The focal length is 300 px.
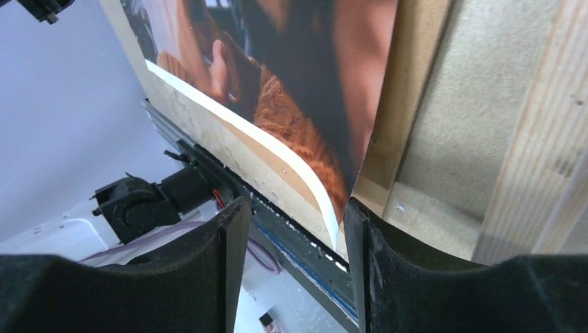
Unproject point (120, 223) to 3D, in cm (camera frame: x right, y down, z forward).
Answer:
(-23.0, 6.7, 38.3)

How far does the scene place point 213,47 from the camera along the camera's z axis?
236 mm

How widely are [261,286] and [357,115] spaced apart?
56.2 centimetres

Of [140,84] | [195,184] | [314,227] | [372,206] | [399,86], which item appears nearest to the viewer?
[399,86]

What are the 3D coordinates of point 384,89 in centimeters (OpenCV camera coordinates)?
(3.5, -3.4, 12.6)

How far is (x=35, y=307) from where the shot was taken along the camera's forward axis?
33 mm

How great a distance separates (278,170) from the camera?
0.259 metres

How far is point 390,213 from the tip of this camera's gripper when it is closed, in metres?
0.057

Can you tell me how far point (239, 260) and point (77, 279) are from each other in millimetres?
87

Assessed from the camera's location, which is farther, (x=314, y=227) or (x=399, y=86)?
(x=314, y=227)

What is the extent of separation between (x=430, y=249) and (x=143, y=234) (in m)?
0.406

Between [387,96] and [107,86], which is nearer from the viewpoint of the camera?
[387,96]

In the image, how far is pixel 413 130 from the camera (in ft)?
0.415

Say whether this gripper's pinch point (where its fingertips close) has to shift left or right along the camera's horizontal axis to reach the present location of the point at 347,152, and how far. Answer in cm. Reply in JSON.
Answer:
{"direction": "right", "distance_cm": 2.7}

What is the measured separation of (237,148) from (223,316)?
0.777ft

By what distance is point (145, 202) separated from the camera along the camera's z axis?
1.304 ft

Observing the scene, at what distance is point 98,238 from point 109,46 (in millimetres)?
373

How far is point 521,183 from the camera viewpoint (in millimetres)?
103

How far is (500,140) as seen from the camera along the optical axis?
0.101 m

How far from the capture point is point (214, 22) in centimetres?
21.3

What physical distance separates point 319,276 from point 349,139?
0.205 m

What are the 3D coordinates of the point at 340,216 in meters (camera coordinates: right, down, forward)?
(0.027, 0.031, 0.205)

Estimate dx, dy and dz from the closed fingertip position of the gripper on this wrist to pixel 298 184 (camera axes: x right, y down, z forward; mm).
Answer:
(1, -4, 94)

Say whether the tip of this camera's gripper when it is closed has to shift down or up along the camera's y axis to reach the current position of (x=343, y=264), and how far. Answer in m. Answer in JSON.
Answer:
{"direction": "down", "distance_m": 0.065}

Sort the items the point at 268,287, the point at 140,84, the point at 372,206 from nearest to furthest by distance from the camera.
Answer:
the point at 372,206 < the point at 268,287 < the point at 140,84

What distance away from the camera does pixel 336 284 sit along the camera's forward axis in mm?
290
